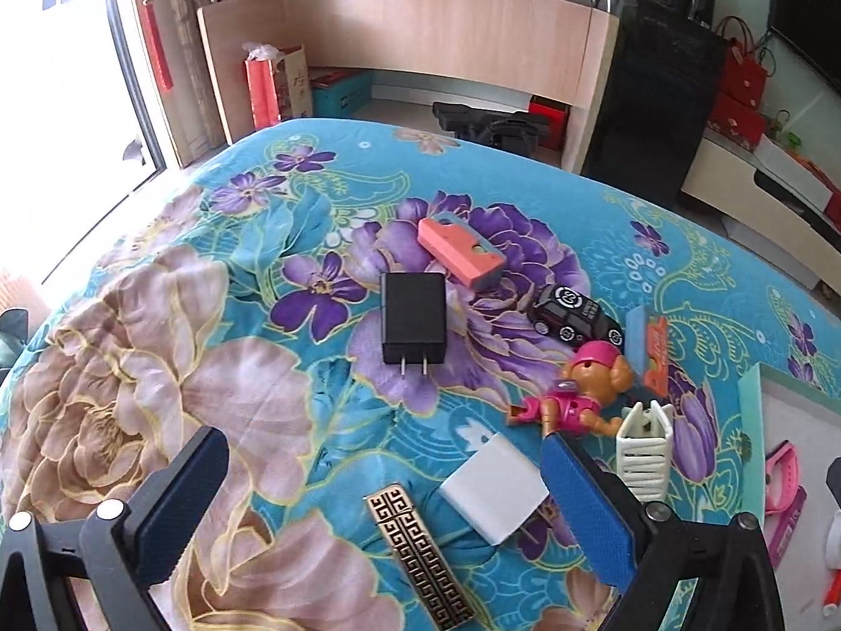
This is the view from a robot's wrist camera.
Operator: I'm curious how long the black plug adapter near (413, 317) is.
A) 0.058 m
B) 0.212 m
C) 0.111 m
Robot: A
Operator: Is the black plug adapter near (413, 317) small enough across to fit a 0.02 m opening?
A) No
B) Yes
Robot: A
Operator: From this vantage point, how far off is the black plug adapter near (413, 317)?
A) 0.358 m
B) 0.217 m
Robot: B
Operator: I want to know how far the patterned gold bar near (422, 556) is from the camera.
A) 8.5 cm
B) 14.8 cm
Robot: B
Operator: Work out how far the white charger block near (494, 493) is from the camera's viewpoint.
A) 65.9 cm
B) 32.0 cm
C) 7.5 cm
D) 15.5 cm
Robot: D
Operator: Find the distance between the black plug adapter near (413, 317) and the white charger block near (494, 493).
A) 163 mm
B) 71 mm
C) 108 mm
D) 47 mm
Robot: C
